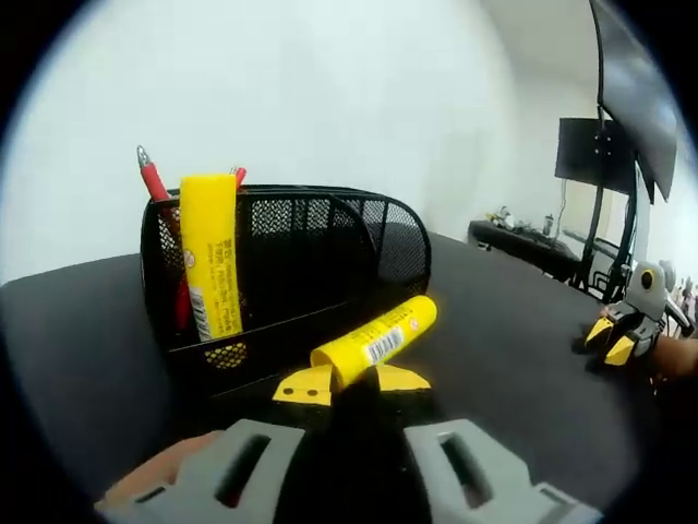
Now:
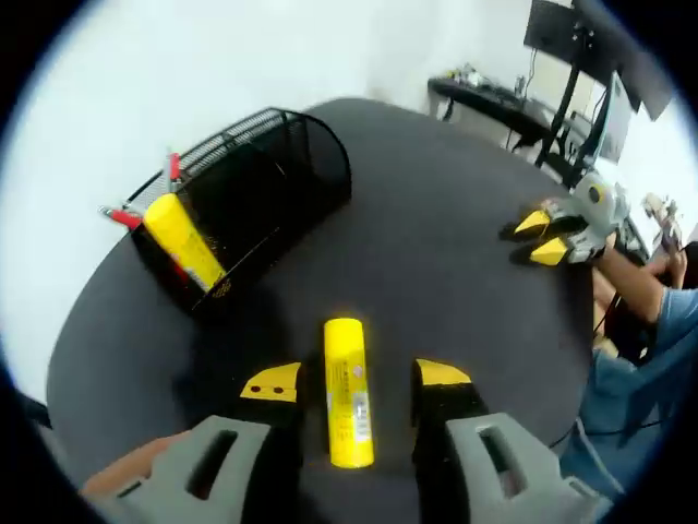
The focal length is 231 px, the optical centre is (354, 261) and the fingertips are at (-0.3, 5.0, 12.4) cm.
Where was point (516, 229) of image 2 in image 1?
[586, 339]
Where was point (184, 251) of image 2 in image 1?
[207, 256]
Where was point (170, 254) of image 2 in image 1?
[186, 251]
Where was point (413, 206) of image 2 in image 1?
[484, 318]
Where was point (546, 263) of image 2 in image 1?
[617, 364]
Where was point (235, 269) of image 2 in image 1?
[261, 331]
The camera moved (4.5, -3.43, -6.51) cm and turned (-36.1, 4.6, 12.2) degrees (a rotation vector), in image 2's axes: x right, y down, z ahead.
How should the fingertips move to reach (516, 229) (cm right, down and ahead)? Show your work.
Same point in image 1: (586, 339)
Lens distortion: too large to triangulate
Estimated depth ≈ 23.0 cm
Right of the camera ≈ 19.8 cm
Down from the camera ≈ -3.9 cm
Offset = (right, down, depth) − fingertips = (19.8, -3.9, 23.0) − (-0.3, 5.0, 12.4) = (20.1, -8.9, 10.6) cm
Would closing now pinch that exact spot? no
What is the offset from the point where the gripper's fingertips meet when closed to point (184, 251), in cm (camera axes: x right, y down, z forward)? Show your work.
Same point in image 1: (207, 256)
Lens distortion: large, but it mostly cancels out here
Corrected for the turn = (207, 256) rotated by (36.1, -4.6, -12.2) degrees = (130, 128)
Shift in y = 128 − 251 = -123 px
Pixels from centre = 128 − 261 = -133 px
Depth = (focal length × move down − pixels from centre × move ahead) / shift = (231 × (-3.43) − (-133) × (-6.51)) / (-123) = (-792.33 − 865.83) / (-123) = -1658.16 / (-123) = 13.5 cm
Right of the camera ≈ -12.4 cm
Down from the camera ≈ -0.7 cm
Offset = (right, down, depth) − fingertips = (-12.4, -0.7, 13.5) − (-0.3, 5.0, 12.4) = (-12.1, -5.7, 1.1) cm
Would closing now pinch that exact spot? no
